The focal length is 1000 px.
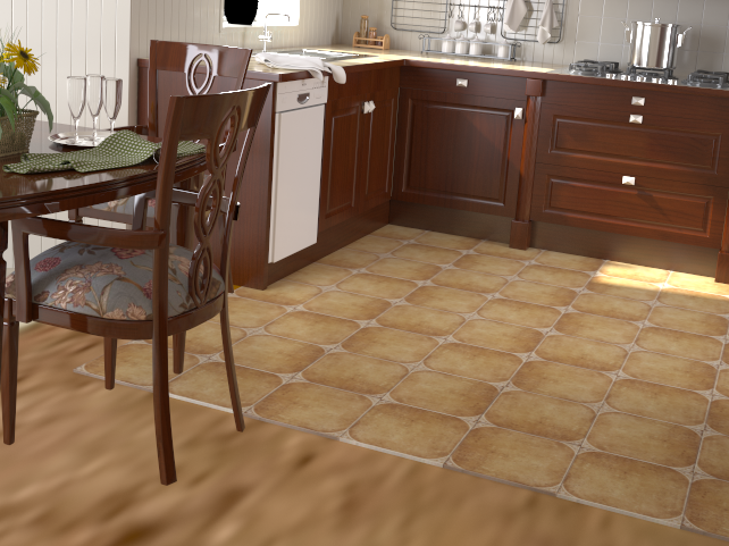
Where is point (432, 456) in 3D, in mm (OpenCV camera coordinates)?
(169, 456, 2561)

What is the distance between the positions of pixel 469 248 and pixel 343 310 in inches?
44.6

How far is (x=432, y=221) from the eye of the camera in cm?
480

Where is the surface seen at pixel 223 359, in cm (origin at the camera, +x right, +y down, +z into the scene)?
(-43, 26, 309)

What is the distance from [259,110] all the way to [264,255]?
1.75 m

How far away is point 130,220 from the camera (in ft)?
8.87

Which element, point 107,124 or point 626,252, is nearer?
point 107,124

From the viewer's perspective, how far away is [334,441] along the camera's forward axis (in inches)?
104

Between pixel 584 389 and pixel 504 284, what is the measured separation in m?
1.05

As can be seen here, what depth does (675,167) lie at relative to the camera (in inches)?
168

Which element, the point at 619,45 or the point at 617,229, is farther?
the point at 619,45

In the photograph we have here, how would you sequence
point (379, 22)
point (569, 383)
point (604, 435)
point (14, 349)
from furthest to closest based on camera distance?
point (379, 22), point (569, 383), point (604, 435), point (14, 349)

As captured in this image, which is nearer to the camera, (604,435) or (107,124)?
(604,435)

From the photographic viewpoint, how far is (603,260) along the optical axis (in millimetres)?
4503

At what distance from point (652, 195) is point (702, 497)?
2.12 m

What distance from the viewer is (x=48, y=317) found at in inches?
76.1

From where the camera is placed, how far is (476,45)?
4943mm

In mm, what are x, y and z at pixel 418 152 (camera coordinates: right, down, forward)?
(255, -570, 4721)

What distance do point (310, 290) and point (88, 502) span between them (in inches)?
65.1

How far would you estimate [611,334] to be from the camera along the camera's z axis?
3546 millimetres

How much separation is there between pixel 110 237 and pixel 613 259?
311 cm

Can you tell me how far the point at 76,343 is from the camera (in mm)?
3157

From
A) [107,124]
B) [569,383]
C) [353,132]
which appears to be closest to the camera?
[569,383]
